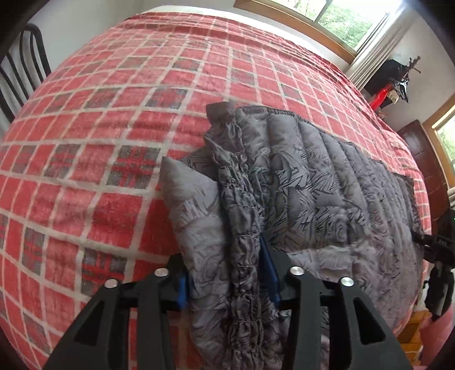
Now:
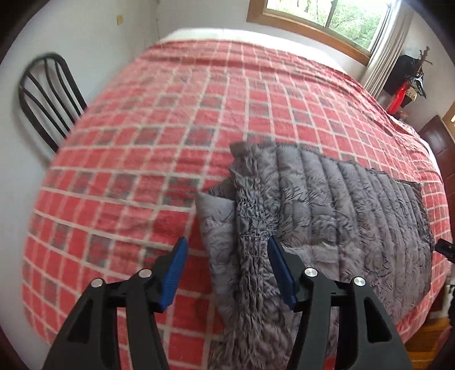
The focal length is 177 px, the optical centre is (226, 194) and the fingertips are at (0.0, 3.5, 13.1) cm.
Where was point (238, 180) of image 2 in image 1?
[220, 154]
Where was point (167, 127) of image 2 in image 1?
[128, 87]
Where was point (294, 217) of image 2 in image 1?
[291, 211]
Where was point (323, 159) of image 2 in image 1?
[324, 135]
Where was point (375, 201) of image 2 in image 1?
[381, 190]
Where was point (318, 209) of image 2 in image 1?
[324, 198]
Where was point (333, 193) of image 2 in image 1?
[340, 177]
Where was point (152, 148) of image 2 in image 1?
[105, 111]
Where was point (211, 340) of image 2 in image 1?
out of view
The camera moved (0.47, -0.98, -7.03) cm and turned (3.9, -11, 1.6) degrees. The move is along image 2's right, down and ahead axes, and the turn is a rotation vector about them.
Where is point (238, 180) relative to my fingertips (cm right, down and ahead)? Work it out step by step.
Same point in image 1: (220, 154)
Lens distortion: small
Without the rotation = (220, 154) rotated by (-3.9, 11, -1.6) degrees = (253, 166)
Disparity in x = 253 - 238 = 15 px
Pixels from centre = 253 - 226 = 27 px
Depth = (focal length * move right - pixels from centre * move ahead) / disparity = (177 * 0.47 - 27 * (-7.03)) / 15 = (83.19 - (-189.81)) / 15 = 273 / 15 = 18.2 cm
Right of the camera = (x - centre x) * depth / focal length = (238 - 226) * 18.2 / 177 = 1.2 cm
Down from the camera = (y - centre y) * depth / focal length = (180 - 194) * 18.2 / 177 = -1.4 cm
Offset = (right, down, depth) - fingertips = (1.2, -1.4, 18.2) - (0.0, 3.5, 13.1) = (1.2, -4.9, 5.1) cm
Between the fingers? no
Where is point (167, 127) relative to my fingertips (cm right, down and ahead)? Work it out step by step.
Same point in image 1: (128, 87)
Lens distortion: too large to triangulate
Depth ≈ 27.9 cm
Right of the camera ≈ -10.4 cm
Down from the camera ≈ -11.8 cm
Offset = (right, down, depth) - fingertips = (-10.4, -11.8, 27.9) - (0.0, 3.5, 13.1) = (-10.4, -15.3, 14.8) cm
Between the fingers? no
